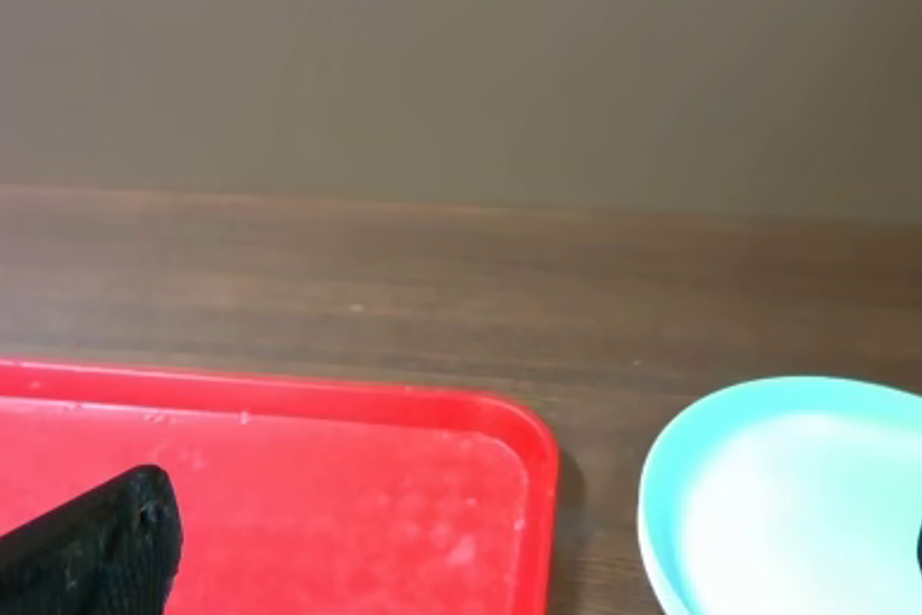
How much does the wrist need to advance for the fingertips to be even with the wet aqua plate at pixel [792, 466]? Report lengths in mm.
207
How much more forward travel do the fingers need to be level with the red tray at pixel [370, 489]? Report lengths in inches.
7.6
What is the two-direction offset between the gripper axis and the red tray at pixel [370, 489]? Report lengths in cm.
left: 8.2, down: 18.2
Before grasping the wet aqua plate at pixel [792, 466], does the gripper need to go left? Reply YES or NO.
NO
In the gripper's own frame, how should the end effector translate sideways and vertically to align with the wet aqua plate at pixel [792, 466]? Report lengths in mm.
right: 111, down: 181
